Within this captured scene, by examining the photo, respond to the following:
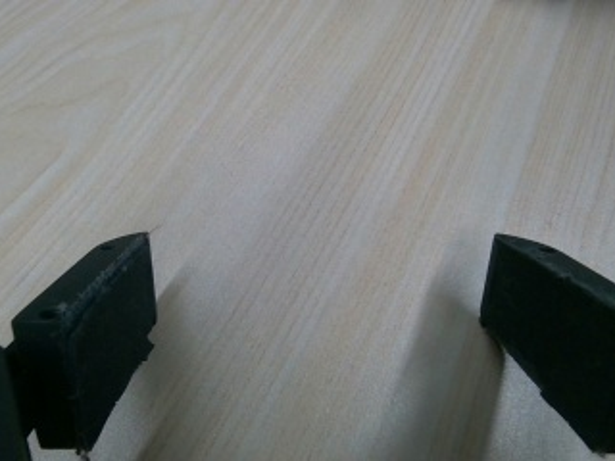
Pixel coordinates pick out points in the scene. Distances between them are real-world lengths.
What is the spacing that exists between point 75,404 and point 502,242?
3.21 inches

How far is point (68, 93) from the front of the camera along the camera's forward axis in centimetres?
13.3

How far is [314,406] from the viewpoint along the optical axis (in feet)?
0.31

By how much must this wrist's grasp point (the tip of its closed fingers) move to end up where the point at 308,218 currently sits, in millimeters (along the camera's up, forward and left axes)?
(11, 3, 3)

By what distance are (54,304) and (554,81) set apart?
0.529 ft

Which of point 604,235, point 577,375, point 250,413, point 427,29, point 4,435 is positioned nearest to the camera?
point 4,435

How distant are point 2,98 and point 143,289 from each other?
101 mm

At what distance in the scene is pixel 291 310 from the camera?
105mm

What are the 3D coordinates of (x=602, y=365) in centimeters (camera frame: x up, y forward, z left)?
(-2.1, 6.6, -4.5)

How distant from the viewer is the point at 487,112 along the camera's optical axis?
5.43 inches

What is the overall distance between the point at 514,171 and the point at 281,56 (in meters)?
0.09

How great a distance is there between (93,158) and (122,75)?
0.114ft

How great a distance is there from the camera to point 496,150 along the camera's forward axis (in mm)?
131

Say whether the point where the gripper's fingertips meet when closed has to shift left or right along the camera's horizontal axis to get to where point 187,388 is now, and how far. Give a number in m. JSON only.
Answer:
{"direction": "left", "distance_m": 0.031}

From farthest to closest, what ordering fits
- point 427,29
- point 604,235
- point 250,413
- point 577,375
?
point 427,29 → point 604,235 → point 250,413 → point 577,375

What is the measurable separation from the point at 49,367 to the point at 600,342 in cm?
8.3

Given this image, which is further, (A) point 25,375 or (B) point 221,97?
(B) point 221,97

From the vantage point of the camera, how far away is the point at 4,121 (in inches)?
4.99

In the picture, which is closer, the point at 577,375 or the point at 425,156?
the point at 577,375

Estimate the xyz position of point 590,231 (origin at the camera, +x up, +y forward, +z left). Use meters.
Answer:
(0.000, 0.120, -0.078)

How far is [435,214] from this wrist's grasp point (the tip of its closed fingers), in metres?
0.04

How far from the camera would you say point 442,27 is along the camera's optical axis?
15.6 cm

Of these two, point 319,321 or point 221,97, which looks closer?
point 319,321

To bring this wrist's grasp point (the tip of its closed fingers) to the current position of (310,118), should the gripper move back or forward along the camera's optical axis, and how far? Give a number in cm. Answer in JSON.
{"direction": "forward", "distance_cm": 2.0}

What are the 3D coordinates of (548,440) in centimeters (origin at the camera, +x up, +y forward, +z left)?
(-4.7, 9.5, -5.3)

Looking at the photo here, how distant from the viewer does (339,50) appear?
5.83 inches

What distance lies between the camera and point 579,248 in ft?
0.38
